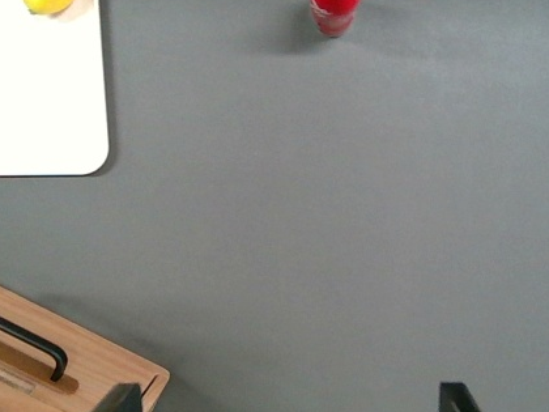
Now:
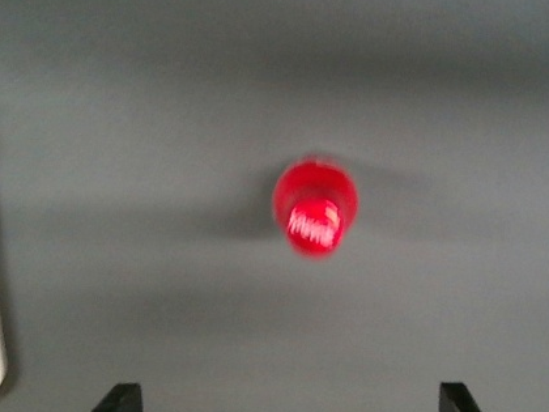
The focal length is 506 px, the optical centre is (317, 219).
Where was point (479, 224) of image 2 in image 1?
[445, 46]
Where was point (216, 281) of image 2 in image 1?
[262, 84]
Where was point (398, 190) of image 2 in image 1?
[389, 20]
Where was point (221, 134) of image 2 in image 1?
out of view
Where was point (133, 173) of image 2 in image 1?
[208, 5]
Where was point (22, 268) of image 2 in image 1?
[127, 73]
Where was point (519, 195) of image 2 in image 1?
[472, 26]
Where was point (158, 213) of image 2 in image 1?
[224, 34]
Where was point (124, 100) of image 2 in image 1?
out of view
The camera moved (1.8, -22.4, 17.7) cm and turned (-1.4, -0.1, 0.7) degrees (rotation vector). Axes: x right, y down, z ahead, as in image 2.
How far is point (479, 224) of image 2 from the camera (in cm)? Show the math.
Match in image 1: (445, 46)
Lens distortion: small
Without the rotation = (445, 46) rotated by (1.4, 0.1, -0.7) degrees = (445, 30)
Disparity in y = 30 - 224 = -194 px
Pixels from centre = 30 - 219 = -189 px
Depth = (focal length * move down - pixels from centre * move ahead) / disparity = (506 * (-22.4) - (-189) * 17.7) / (-194) = (-11334.4 - (-3345.3)) / (-194) = -7989.1 / (-194) = 41.2 cm
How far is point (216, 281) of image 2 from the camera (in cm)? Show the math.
Match in image 1: (262, 84)
Lens distortion: small
Without the rotation = (262, 84) rotated by (1.4, 0.1, -0.7) degrees = (261, 71)
Disparity in y = 71 - 281 = -210 px
Pixels from centre = 71 - 219 = -148 px
Depth = (focal length * move down - pixels from centre * move ahead) / disparity = (506 * (-22.4) - (-148) * 17.7) / (-210) = (-11334.4 - (-2619.6)) / (-210) = -8714.8 / (-210) = 41.5 cm
